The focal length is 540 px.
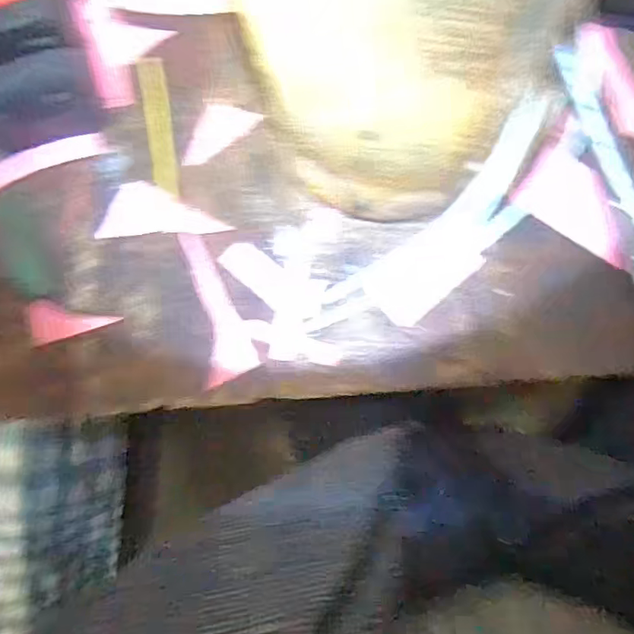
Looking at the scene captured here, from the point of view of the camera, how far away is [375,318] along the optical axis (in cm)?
42.3

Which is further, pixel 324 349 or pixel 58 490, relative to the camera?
pixel 58 490

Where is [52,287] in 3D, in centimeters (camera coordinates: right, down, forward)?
(-21.9, -2.4, 44.7)

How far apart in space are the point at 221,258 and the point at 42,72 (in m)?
0.216

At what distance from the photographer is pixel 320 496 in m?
0.208

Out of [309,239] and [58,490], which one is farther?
[58,490]

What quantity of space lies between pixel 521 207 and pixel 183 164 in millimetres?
273

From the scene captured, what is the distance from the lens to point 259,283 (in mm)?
433

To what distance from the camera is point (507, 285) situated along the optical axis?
42.3 centimetres

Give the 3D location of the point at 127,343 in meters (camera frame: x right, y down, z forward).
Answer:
(-0.154, 0.022, 0.438)

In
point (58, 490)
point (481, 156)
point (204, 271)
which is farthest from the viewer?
point (58, 490)

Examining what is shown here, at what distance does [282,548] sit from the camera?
197 millimetres

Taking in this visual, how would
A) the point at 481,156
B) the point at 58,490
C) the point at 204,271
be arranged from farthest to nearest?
1. the point at 58,490
2. the point at 204,271
3. the point at 481,156

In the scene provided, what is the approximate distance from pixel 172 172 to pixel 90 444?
46.9 cm

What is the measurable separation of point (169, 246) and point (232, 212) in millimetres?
59

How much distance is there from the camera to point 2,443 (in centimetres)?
64.5

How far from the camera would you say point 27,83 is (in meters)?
0.444

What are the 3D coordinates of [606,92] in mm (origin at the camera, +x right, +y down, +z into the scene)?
(227, -177, 425)

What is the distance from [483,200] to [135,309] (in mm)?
290

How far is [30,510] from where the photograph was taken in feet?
2.159

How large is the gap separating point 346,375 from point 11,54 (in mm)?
367

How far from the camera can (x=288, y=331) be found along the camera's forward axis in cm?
42.6
